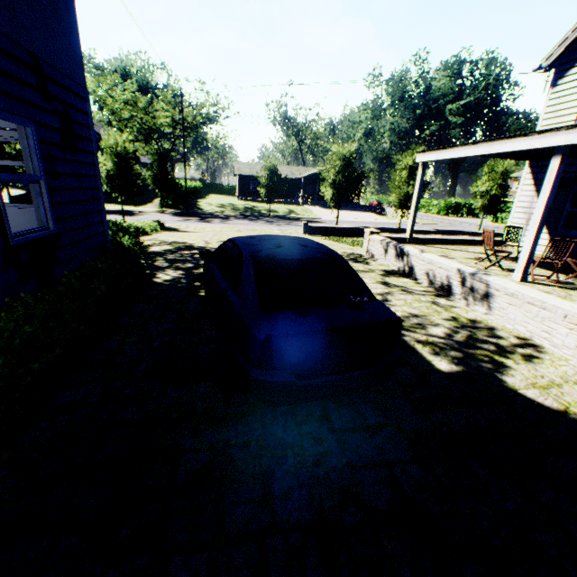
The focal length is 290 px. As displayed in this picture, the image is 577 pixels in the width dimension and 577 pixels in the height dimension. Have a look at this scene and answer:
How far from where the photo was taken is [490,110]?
7044cm

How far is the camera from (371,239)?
11.4m

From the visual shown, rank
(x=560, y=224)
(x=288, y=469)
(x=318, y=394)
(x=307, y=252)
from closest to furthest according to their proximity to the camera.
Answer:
(x=288, y=469) → (x=318, y=394) → (x=307, y=252) → (x=560, y=224)

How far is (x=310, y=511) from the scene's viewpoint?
7.44 feet

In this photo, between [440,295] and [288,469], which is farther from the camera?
[440,295]

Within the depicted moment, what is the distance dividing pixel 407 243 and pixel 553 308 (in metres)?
7.26

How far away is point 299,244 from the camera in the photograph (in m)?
4.13

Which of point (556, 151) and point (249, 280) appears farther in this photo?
point (556, 151)

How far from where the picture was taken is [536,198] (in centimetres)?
1155

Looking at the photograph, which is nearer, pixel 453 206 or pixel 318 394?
pixel 318 394

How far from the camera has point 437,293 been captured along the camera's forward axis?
7621 mm

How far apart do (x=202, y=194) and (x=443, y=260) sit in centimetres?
6558

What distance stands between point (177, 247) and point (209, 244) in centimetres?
133

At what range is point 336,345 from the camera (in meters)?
2.88

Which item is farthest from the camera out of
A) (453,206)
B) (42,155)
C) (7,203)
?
(453,206)

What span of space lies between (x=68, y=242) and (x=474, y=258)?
11.3 meters

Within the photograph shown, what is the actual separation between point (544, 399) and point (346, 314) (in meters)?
3.04

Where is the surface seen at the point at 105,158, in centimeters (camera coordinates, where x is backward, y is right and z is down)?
(-1969, -1246, -889)

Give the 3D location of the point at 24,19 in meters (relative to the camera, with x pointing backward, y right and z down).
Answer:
(-4.00, -3.66, -3.73)

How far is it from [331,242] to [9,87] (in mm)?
12916

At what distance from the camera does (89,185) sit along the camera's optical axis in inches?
229

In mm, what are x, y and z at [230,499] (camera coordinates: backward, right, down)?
(-2316, -467, 1697)

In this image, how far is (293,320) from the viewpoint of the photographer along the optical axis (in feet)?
9.30
